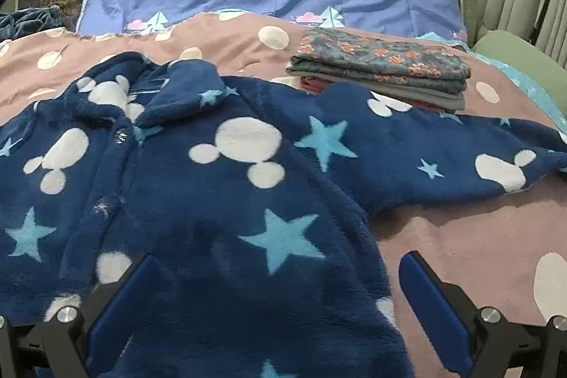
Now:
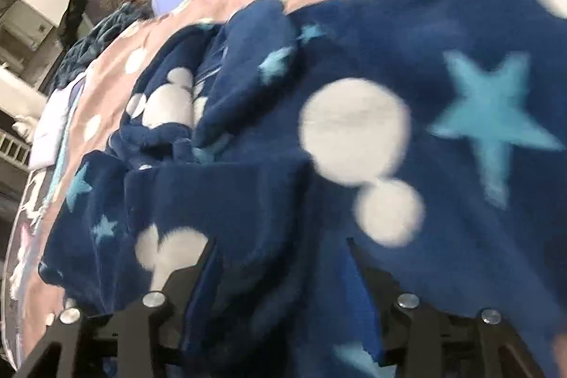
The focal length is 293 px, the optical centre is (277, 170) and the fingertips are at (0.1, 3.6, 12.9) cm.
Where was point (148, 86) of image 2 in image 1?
[99, 77]
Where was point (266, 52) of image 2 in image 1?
[204, 89]
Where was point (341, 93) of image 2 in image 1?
[246, 123]
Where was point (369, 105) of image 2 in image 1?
[263, 131]
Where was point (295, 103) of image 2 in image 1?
[215, 121]
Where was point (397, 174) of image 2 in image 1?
[273, 160]
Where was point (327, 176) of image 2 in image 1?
[231, 157]
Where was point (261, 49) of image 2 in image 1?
[200, 87]
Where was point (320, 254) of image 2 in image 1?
[223, 188]
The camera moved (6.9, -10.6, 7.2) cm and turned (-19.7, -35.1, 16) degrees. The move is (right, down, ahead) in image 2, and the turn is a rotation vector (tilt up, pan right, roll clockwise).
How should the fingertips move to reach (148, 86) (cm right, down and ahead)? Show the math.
Same point in image 1: (99, 77)
Lens distortion: too large to triangulate
Depth ≈ 27.2 cm
Right of the camera ≈ -13.3 cm
Down from the camera ≈ -8.7 cm
From the fingertips = (right, down, depth) - fingertips = (-13.3, -8.7, 27.2) - (0.1, 3.6, 12.9) = (-13.4, -12.3, 14.3) cm
Would closing now pinch that exact spot? no
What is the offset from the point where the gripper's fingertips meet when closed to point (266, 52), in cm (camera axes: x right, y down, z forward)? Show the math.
Same point in image 1: (204, 89)
Lens distortion: small
Without the rotation = (204, 89) rotated by (19.7, 35.1, -16) degrees = (352, -39)
Parallax in y = -39 - 52 = -91 px
Pixels from centre = -39 - 170 = -209 px
Depth = (focal length · move down - pixels from centre · move ahead) / parallax = (293 · (-10.6) - (-209) · 7.2) / (-91) = (-3105.8 - (-1504.8)) / (-91) = -1601 / (-91) = 17.6 cm
Right of the camera ≈ -0.8 cm
Down from the camera ≈ -7.6 cm
From the fingertips = (right, down, depth) - fingertips = (-0.8, -7.6, 17.6) - (0.1, 3.6, 12.9) = (-0.9, -11.2, 4.7) cm
Would closing now pinch that exact spot? no
